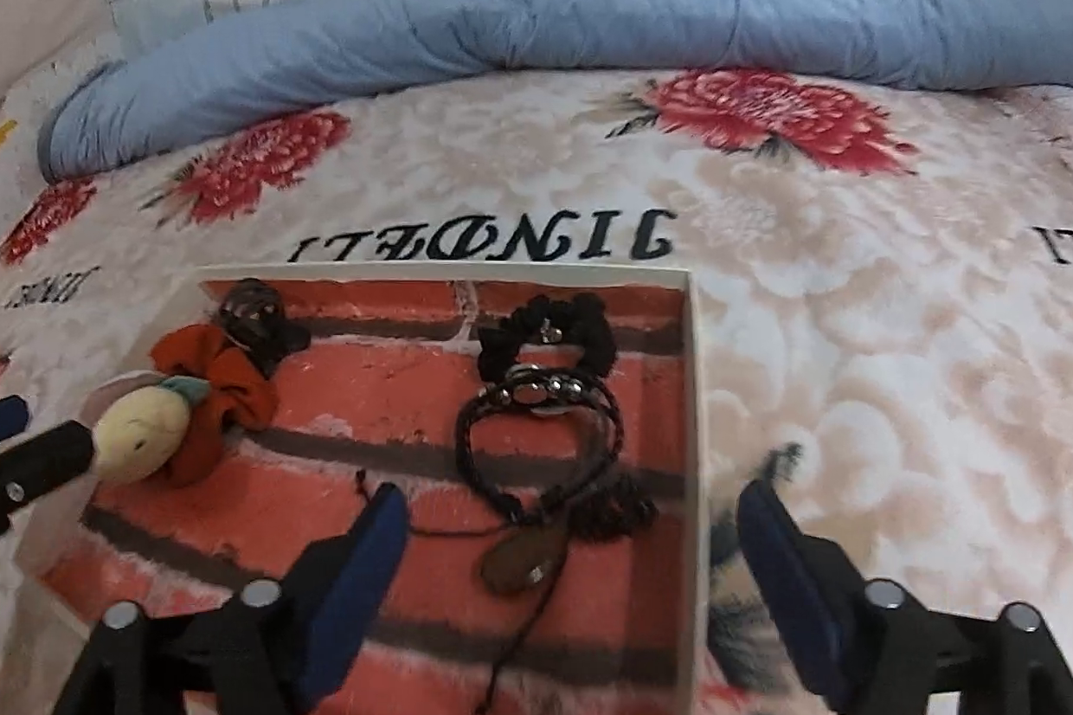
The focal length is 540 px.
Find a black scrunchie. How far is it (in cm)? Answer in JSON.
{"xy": [542, 323], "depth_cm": 25.5}
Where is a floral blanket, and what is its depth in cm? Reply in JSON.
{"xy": [1008, 357], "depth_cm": 22.3}
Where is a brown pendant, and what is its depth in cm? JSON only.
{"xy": [532, 553], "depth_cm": 18.5}
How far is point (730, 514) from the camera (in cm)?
20.0
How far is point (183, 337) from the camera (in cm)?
22.6
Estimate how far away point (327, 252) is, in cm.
35.3
